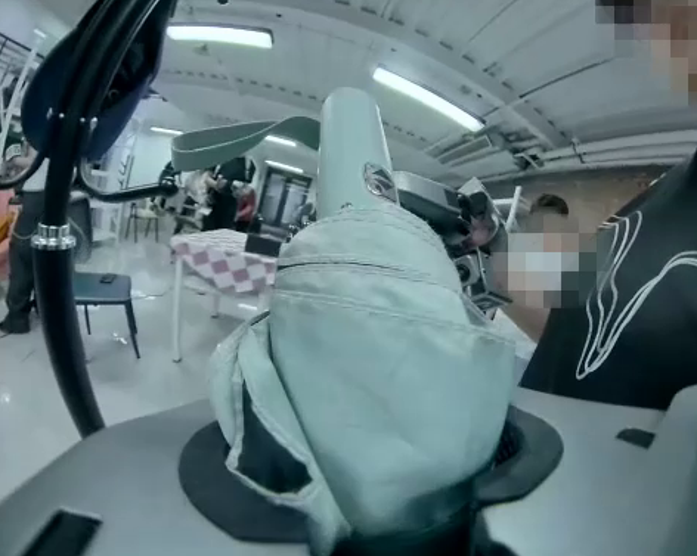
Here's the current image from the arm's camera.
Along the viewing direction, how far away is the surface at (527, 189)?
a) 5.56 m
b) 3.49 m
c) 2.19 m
c
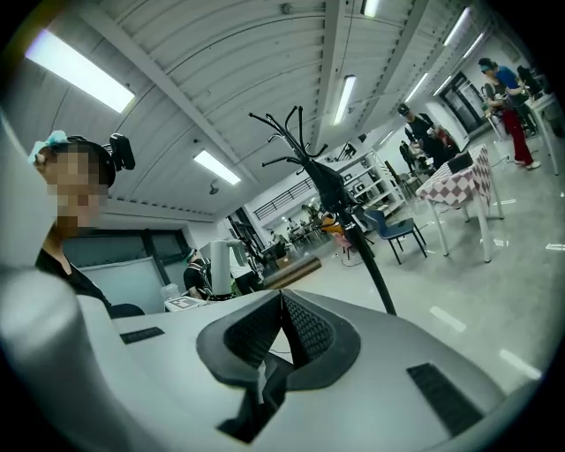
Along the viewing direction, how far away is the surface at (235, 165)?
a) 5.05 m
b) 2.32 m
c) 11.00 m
b
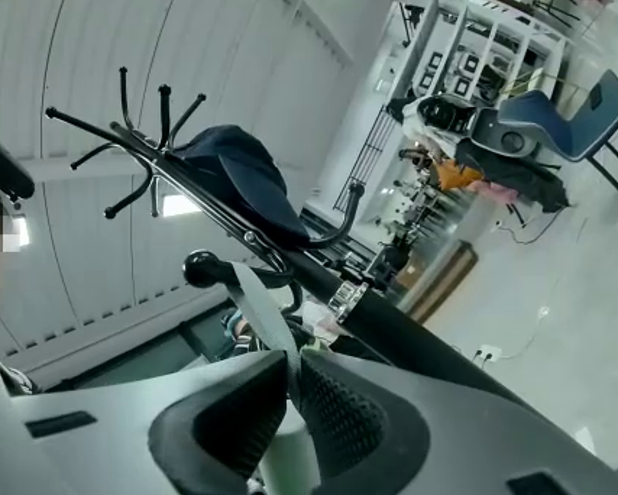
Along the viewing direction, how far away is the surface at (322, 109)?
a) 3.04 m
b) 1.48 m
a
